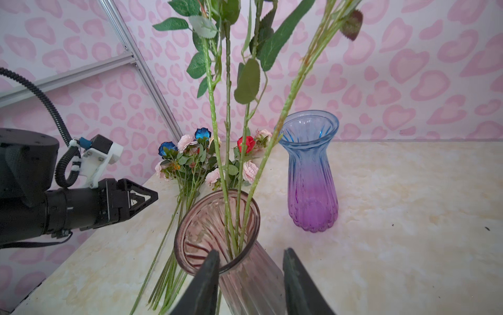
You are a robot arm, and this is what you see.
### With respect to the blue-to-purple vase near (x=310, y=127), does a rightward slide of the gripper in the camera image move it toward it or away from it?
Toward it.

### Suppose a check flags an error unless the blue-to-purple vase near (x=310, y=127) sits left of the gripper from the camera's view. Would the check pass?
No.

